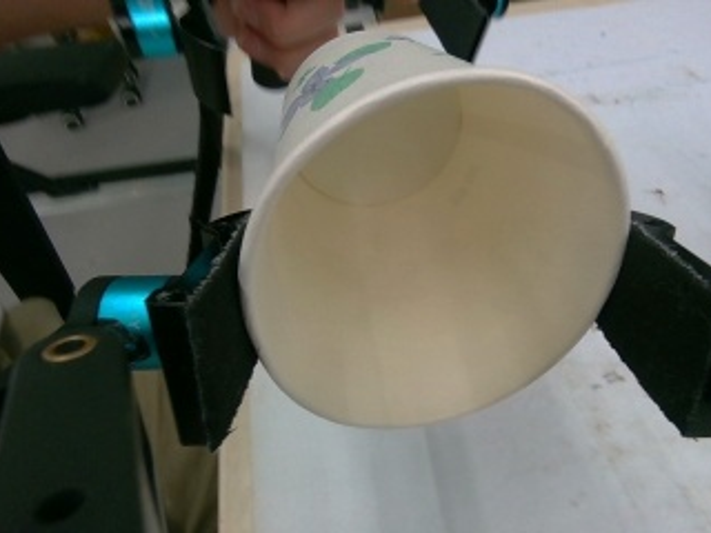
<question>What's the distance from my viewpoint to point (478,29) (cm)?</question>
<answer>~14.7cm</answer>
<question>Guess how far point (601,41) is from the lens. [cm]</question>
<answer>~43.9cm</answer>
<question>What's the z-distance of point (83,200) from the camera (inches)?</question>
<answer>~61.7in</answer>
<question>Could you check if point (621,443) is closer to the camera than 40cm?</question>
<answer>Yes</answer>
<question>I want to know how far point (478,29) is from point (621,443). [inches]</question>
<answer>~6.6in</answer>
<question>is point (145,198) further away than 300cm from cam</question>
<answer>No</answer>
